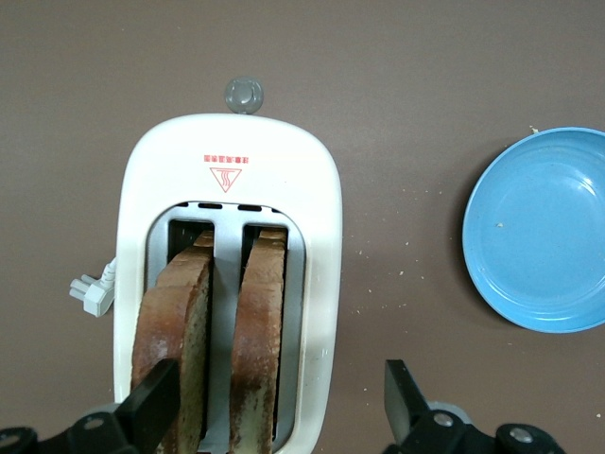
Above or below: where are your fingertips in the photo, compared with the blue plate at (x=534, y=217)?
below
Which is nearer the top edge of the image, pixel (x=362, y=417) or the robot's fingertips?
the robot's fingertips
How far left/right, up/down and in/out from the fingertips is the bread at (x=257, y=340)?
1 cm left, then 2 cm up, then 2 cm back
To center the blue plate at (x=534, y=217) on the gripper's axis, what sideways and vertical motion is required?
24 cm right, then 6 cm up
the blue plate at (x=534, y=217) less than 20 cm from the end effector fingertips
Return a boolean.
false
